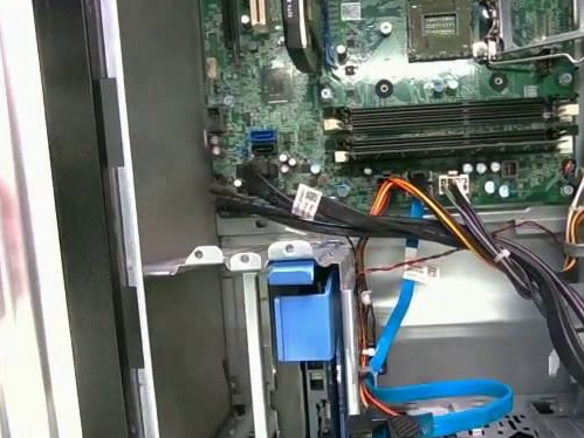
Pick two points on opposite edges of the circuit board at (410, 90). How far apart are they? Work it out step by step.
True span ≈ 24.5 cm
Edge pixels: (206, 90), (574, 90)
Span in the image = 574 − 206 = 368 px
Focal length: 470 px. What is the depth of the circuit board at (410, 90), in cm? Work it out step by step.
Distance = focal length × true span / span in the image = 470 × 24.5 / 368 = 31.3 cm
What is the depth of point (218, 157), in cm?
31.6
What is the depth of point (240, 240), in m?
0.338
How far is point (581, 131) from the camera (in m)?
0.310
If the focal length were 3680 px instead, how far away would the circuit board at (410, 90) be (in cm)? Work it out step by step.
Distance = focal length × true span / span in the image = 3680 × 24.5 / 368 = 245.0 cm
